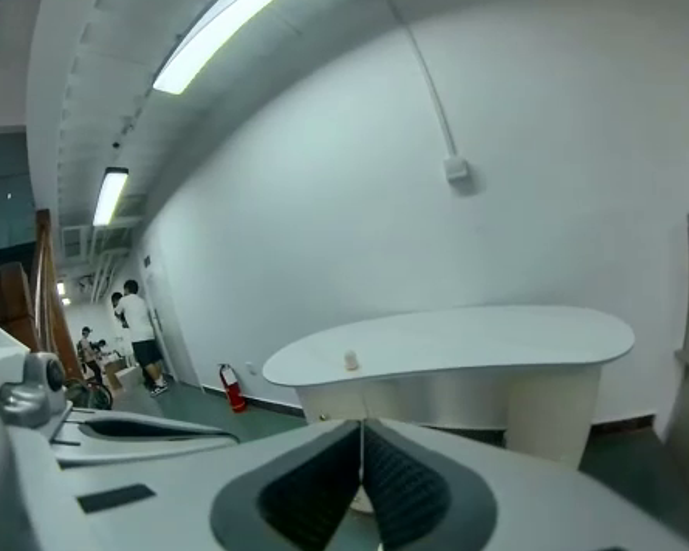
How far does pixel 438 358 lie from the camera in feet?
1.82

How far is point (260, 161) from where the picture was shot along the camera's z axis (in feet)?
4.57

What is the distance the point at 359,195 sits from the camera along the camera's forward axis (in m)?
1.10

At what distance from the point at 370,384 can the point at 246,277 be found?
125.3 cm

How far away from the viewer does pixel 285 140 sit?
127.8 cm

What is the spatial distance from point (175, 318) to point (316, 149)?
2526mm

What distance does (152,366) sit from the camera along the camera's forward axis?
9.222ft

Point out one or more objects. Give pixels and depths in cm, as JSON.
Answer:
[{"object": "table", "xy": [455, 335], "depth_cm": 67.0}]

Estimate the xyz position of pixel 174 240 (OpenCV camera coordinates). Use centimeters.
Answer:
(-175.1, -38.6, 216.8)

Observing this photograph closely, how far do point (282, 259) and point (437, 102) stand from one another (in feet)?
3.73

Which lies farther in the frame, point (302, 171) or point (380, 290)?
point (302, 171)

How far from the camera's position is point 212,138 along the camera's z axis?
1.64 metres

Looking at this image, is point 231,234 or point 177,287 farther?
point 177,287

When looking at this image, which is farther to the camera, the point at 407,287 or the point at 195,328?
the point at 195,328

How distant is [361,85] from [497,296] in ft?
3.86

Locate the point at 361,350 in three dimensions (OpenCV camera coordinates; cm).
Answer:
(5.5, 25.0, 75.2)

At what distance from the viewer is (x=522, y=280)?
2.576ft

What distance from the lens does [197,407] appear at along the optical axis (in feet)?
6.80
